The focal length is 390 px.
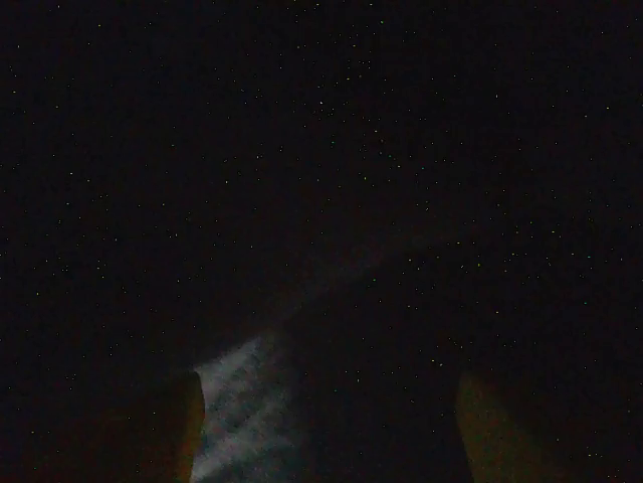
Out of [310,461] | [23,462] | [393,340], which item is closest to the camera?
[23,462]

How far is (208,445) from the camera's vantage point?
0.608ft

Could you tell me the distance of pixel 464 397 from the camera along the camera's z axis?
9.0 cm

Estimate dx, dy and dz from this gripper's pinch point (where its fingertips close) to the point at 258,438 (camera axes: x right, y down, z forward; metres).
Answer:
(-0.031, 0.054, 0.087)

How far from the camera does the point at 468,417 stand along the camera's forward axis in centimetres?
8.8

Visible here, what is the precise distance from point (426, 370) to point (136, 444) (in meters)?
0.142

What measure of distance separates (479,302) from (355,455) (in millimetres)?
93

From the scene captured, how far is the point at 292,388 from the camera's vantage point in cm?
19.1

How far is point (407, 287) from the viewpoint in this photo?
212mm

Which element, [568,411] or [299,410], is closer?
[568,411]

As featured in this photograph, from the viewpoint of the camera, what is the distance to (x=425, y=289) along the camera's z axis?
20.8 cm

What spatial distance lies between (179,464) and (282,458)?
0.103 m

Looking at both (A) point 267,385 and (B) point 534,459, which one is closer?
(B) point 534,459

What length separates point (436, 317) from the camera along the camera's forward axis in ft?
0.645

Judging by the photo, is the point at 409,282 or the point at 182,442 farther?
the point at 409,282

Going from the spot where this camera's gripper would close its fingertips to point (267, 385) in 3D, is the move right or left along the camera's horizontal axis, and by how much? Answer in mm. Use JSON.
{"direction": "left", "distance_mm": 29}

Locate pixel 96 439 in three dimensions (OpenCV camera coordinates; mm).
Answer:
(-39, 33, 66)

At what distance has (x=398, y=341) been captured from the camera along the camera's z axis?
19.3 cm

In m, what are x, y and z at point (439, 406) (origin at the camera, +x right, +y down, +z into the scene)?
(0.050, 0.069, 0.169)

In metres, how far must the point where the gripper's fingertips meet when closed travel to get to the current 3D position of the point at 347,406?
0.095

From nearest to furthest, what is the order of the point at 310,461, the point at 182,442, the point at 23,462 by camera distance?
the point at 23,462, the point at 182,442, the point at 310,461

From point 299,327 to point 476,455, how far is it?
13.7 centimetres

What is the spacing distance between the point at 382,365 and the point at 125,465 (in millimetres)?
141

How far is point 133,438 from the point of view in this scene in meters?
0.066

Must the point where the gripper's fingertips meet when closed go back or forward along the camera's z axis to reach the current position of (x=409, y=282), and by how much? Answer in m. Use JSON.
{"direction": "forward", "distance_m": 0.121}

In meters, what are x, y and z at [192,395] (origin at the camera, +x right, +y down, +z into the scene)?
(-0.029, 0.034, 0.087)

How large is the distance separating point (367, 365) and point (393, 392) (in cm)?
1.8
